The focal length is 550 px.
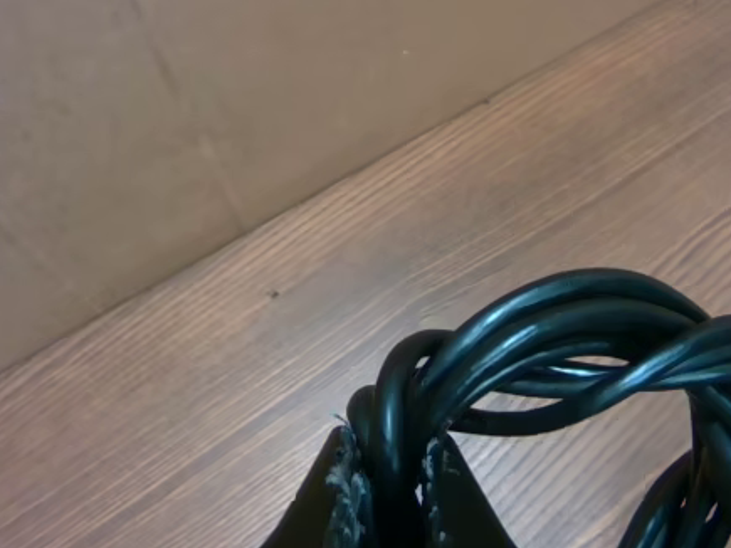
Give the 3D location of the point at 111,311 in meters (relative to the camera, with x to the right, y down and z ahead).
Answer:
(-0.224, 0.033, 0.501)

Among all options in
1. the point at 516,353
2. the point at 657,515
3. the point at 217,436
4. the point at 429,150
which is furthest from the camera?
the point at 429,150

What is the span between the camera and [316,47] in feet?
1.396

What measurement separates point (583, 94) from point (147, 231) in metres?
0.471

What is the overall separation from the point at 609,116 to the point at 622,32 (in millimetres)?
147

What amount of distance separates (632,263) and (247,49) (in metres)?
0.371

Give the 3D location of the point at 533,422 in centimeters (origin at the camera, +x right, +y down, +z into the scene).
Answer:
(3.3, 2.9, 10.4)

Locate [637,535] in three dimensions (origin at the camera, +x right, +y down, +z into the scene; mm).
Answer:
(63, 60, 121)

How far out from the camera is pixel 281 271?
1.666 ft

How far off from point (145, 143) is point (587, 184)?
40.0 cm

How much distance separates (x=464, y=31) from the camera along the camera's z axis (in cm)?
50.1

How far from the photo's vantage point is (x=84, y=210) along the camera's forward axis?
416mm

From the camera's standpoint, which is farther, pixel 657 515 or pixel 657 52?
pixel 657 52

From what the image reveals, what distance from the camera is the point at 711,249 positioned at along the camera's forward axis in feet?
1.580

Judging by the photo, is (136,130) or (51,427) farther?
(51,427)

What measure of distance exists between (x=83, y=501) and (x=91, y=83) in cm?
30.2

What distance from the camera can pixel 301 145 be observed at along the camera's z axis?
0.492 m

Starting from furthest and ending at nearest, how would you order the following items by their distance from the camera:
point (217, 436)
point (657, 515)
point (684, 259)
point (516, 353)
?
point (684, 259)
point (217, 436)
point (657, 515)
point (516, 353)

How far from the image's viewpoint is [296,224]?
532mm

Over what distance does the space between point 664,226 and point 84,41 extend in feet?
1.603

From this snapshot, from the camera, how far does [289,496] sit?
0.413 m

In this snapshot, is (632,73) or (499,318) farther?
(632,73)

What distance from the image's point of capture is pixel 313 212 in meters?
0.537
